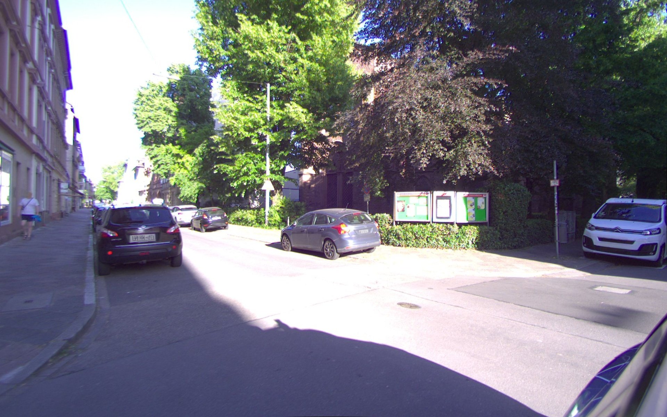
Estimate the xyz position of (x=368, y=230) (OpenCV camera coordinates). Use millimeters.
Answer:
(1205, 765, 10561)

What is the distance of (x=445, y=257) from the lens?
407 inches

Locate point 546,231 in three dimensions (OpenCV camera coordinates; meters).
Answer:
(8.94, 1.06, 14.16)

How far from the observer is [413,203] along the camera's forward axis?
12872mm

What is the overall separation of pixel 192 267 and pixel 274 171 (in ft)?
53.2

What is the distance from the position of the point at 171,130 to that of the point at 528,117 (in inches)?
1498

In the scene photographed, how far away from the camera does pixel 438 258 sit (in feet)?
33.6

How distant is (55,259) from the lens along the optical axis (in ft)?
30.5

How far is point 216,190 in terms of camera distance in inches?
1372

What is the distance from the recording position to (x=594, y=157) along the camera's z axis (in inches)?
553

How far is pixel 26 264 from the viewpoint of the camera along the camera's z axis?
322 inches

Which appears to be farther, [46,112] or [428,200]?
[46,112]

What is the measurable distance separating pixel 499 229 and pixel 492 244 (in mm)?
567

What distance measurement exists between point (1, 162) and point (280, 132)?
13.2 meters

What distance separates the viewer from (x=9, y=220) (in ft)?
42.9

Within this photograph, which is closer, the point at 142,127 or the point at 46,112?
the point at 46,112

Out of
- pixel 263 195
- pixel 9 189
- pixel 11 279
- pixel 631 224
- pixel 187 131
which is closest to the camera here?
pixel 11 279

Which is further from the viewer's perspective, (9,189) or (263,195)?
(263,195)

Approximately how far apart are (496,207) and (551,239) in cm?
395

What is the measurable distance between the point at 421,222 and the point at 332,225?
13.2 ft

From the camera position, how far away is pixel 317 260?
9.81m

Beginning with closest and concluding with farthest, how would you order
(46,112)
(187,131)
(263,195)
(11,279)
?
(11,279) → (46,112) → (187,131) → (263,195)

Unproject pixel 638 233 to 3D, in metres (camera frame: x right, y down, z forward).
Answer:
(8.84, 0.79, 9.85)
